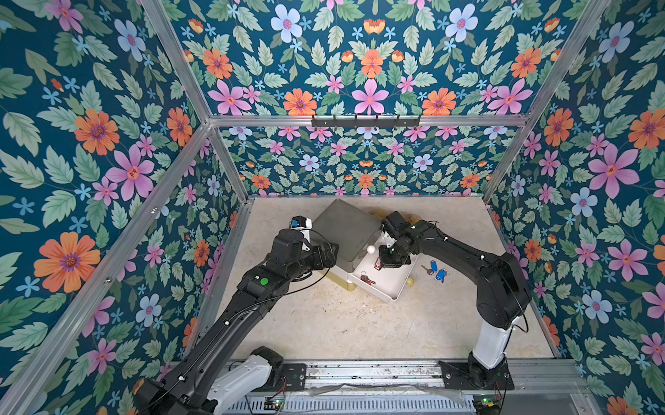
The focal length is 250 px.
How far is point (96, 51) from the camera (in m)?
0.567
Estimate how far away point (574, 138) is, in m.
0.786
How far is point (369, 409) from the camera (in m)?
0.707
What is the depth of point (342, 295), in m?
0.923
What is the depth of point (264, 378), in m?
0.626
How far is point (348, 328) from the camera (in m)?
0.850
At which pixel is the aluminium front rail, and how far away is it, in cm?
(341, 386), 73.8 cm
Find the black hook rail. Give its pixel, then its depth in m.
(355, 122), 0.942 m
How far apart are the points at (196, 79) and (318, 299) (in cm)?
86.3
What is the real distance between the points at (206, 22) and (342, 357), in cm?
107.3
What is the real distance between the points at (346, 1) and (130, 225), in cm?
80.9
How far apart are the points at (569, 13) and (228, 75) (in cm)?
104.0
